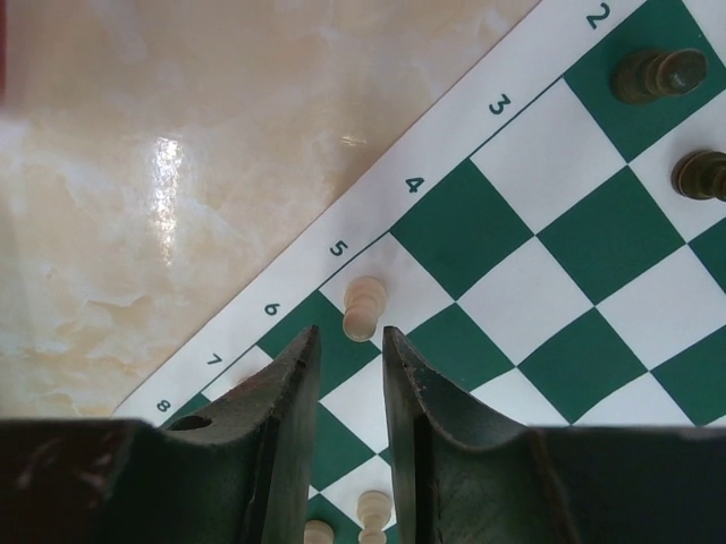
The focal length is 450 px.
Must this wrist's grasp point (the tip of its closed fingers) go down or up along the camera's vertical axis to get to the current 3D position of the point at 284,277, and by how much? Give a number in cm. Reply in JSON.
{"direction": "up", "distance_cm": 2.0}

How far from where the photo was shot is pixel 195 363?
0.622 feet

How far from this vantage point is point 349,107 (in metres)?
0.149

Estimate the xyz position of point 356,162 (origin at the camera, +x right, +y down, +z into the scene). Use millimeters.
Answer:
(-2, -40, 156)

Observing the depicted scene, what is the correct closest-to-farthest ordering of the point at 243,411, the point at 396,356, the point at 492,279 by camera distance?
the point at 243,411 → the point at 396,356 → the point at 492,279

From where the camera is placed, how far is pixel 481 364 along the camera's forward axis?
0.582ft

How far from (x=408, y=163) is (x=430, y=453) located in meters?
0.112

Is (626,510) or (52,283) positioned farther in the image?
(52,283)

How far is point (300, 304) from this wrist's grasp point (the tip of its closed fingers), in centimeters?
3.5

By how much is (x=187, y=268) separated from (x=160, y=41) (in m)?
0.081

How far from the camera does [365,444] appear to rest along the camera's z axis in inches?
7.76

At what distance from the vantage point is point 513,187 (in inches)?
6.03

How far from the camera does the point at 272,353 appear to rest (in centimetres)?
18.5

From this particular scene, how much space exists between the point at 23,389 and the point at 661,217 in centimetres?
27.7

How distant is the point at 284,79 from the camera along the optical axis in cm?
14.8

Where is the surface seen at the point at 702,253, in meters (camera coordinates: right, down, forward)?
(0.120, -0.008, 0.155)

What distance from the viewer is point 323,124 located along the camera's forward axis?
5.99 inches

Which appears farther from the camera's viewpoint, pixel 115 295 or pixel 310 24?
pixel 115 295

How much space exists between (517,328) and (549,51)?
0.096 m

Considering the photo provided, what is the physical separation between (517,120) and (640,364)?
107 millimetres

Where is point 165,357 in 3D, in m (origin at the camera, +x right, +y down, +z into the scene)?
(-0.085, 0.035, 0.191)

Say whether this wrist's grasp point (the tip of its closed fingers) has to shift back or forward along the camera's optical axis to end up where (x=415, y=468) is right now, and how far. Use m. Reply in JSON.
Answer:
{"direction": "back", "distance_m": 0.078}

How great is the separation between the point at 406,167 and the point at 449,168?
0.049ft

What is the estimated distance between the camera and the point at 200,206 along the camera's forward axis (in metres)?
0.166

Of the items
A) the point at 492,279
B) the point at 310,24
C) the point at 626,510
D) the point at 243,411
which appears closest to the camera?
the point at 626,510

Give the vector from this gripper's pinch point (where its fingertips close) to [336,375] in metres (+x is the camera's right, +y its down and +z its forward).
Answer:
(-0.007, 0.022, 0.037)

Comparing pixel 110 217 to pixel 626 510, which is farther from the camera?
pixel 110 217
